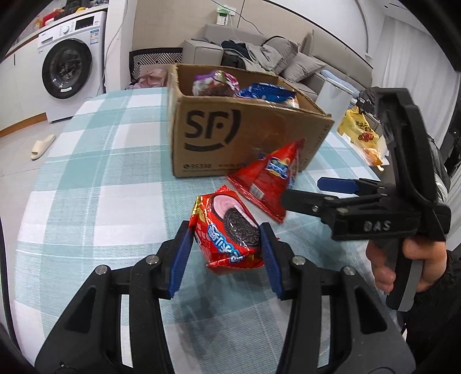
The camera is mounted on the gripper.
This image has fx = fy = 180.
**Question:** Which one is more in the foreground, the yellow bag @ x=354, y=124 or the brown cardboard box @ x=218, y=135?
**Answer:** The brown cardboard box.

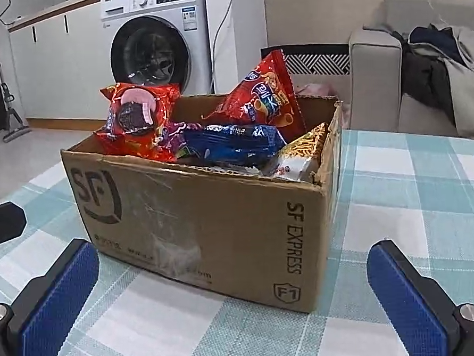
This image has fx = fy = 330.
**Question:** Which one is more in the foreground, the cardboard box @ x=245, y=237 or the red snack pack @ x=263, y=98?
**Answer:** The cardboard box.

